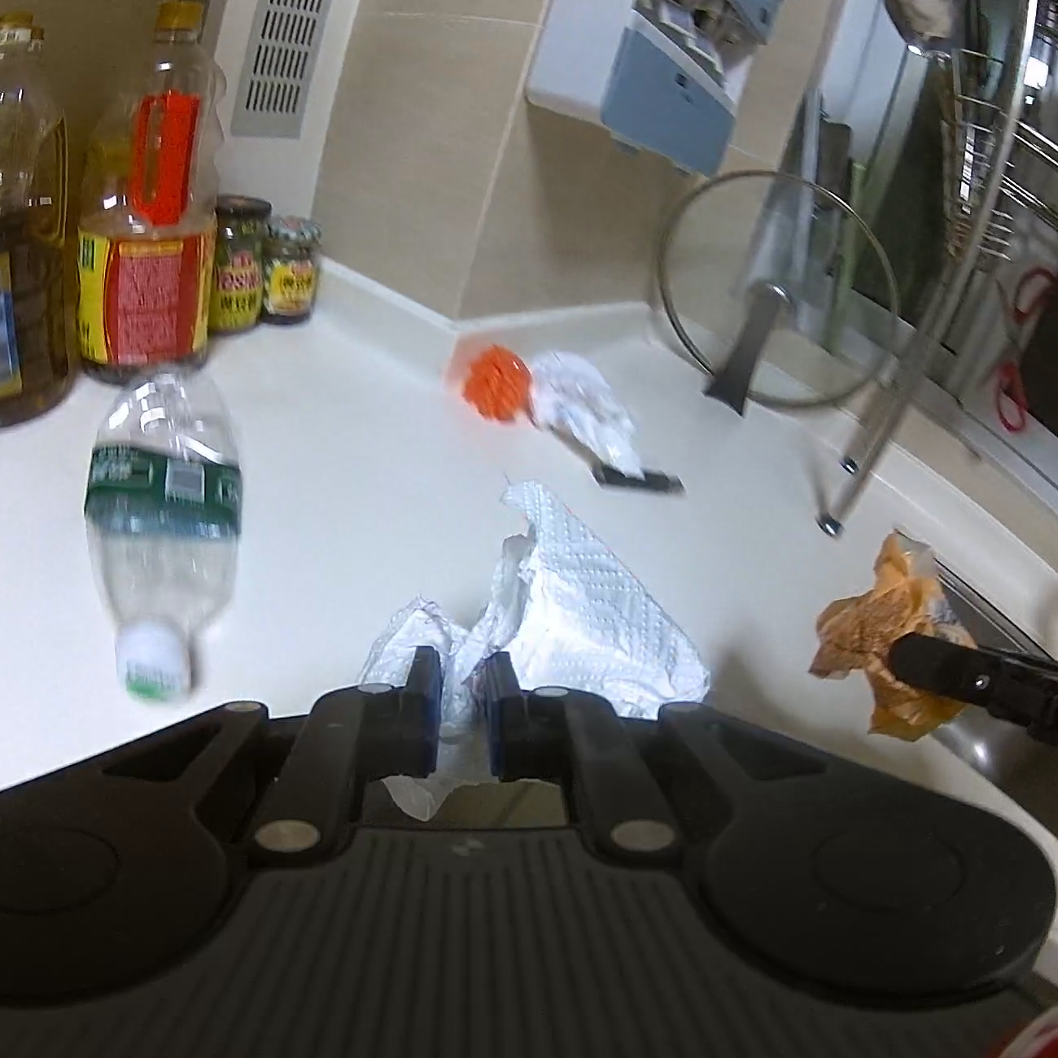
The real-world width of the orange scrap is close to 5.5 cm.
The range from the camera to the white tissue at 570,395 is 49.1 cm.
